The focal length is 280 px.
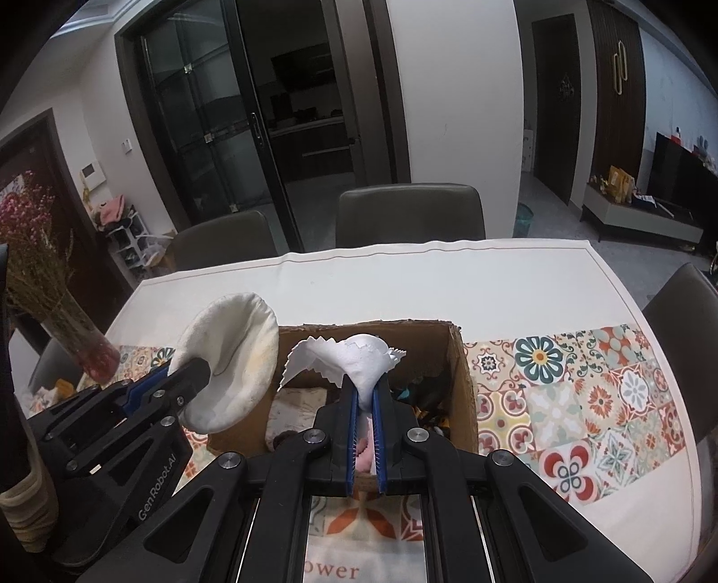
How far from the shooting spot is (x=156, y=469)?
6.3cm

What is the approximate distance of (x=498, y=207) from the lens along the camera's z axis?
1.334m

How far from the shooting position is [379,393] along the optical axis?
0.330 feet

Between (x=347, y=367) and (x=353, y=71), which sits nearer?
(x=347, y=367)

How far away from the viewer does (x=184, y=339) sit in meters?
0.141

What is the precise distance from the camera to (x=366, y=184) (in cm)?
156.4

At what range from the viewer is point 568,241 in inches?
22.41

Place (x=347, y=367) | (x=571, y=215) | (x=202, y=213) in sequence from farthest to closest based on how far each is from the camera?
(x=571, y=215) > (x=202, y=213) > (x=347, y=367)

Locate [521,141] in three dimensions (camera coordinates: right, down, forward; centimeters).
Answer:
(79.6, -84.3, 103.3)

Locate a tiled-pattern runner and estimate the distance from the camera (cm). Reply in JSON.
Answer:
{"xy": [584, 404], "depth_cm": 30.2}

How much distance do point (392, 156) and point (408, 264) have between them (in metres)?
0.965

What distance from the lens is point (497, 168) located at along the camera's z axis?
1171 millimetres

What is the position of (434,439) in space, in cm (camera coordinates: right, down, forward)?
(2.1, 3.9, 7.4)

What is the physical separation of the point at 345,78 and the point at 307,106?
91.26 inches

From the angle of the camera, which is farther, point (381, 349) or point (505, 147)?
point (505, 147)

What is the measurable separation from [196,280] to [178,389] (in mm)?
714

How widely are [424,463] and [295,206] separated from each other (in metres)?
3.000

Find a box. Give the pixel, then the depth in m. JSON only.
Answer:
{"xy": [292, 408], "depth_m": 0.338}

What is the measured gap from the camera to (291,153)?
302.5cm
